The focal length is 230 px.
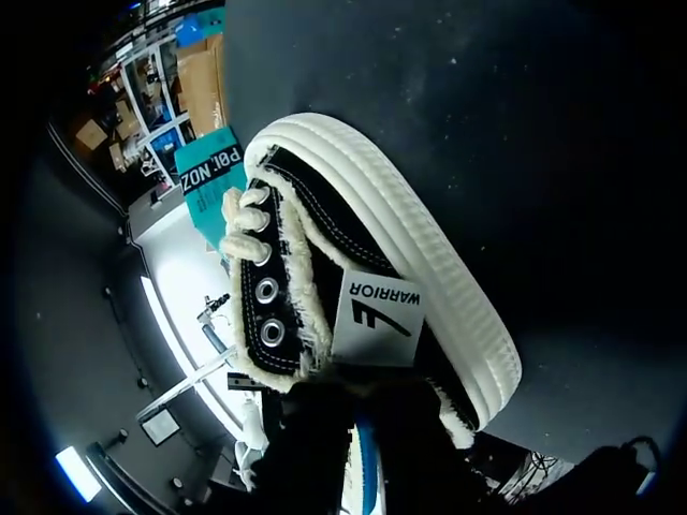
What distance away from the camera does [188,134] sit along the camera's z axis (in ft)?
4.892

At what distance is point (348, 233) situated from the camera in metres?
0.101

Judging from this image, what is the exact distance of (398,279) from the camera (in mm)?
89

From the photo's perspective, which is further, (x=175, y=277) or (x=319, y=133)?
(x=175, y=277)

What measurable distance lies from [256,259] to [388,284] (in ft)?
0.205

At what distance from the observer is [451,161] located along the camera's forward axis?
7.7cm

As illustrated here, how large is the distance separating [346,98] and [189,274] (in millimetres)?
3001

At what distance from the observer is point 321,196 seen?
0.102 m

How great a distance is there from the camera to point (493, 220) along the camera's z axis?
0.249 ft

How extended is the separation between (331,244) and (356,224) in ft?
0.048

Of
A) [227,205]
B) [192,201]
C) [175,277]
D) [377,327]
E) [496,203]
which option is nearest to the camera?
[496,203]

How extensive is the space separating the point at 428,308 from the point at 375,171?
0.067 metres

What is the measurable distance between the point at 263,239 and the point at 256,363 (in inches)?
2.30

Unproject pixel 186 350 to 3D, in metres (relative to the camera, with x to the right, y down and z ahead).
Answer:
(-2.129, 0.963, 2.088)

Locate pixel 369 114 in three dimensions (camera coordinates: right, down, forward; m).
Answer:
(0.006, -0.082, 0.095)

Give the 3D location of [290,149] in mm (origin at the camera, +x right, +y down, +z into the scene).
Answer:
(-35, -65, 102)

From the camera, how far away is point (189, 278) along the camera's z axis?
2.242 meters

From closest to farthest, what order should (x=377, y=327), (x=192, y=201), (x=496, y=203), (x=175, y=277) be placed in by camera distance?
(x=496, y=203)
(x=377, y=327)
(x=192, y=201)
(x=175, y=277)

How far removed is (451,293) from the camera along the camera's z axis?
0.087 meters

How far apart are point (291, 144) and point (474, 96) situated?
90 mm

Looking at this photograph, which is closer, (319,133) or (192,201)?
(319,133)

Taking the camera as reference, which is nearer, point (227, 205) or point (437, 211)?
point (437, 211)

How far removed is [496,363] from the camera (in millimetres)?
79
